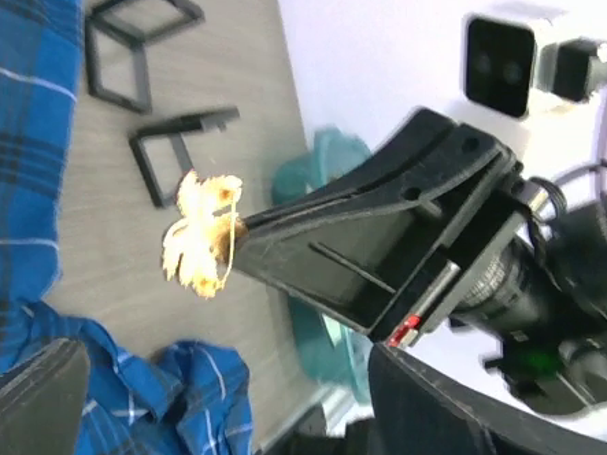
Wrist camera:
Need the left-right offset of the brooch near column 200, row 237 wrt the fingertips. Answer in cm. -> Left by 1.1 centimeters.
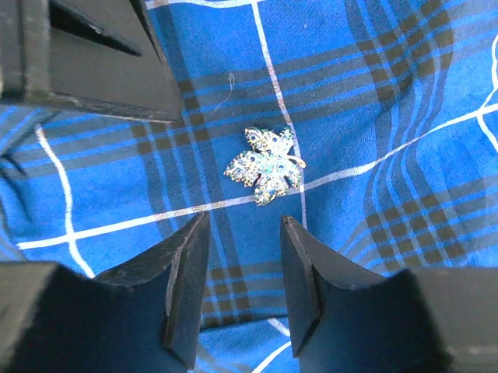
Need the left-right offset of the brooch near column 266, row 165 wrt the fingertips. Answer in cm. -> Right by 1.1 centimeters.
